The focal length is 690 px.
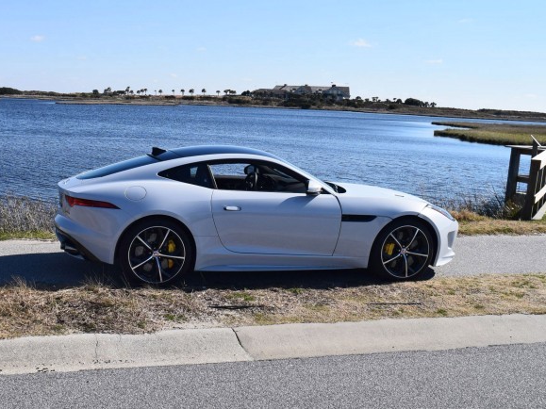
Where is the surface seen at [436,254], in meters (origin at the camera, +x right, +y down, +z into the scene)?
(1.79, 0.55, 7.66)

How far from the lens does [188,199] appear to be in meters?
6.73

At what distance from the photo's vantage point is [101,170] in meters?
7.21

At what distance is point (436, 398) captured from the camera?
4.49 meters

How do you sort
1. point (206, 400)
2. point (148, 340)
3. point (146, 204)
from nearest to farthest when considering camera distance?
point (206, 400) < point (148, 340) < point (146, 204)

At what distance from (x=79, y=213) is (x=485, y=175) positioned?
27387 mm

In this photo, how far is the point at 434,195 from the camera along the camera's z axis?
22.6 meters

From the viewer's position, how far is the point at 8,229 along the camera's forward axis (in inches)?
442

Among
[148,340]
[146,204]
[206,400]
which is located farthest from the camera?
[146,204]

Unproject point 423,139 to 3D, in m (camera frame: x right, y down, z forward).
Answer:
(13.53, -5.80, 62.58)

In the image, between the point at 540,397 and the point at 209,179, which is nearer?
the point at 540,397

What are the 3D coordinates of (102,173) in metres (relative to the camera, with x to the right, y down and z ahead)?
(-1.78, -0.32, 7.08)

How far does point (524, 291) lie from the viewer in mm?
7181

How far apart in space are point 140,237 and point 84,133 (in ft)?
155

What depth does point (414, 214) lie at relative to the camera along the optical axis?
7.47 meters

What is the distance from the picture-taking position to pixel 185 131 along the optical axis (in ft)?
199

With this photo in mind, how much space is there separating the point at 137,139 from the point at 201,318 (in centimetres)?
4328

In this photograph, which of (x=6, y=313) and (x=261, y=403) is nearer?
(x=261, y=403)

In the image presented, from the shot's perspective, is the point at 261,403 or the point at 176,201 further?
the point at 176,201

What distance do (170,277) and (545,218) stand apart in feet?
29.6

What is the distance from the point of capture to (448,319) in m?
6.11

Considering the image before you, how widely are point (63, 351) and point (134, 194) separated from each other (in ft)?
6.92

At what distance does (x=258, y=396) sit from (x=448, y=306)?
9.07 ft
